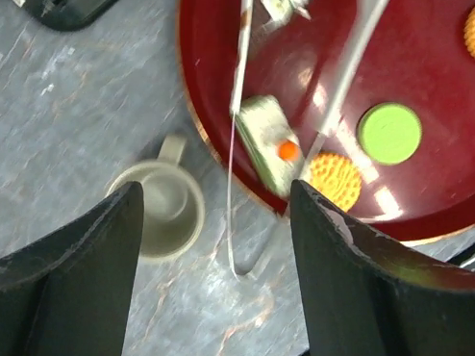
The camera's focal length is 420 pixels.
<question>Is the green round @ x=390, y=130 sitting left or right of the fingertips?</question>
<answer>right</answer>
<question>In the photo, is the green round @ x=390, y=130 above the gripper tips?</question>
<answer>Yes.</answer>
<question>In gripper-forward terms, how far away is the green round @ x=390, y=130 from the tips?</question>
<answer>Around 0.117 m forward.</answer>
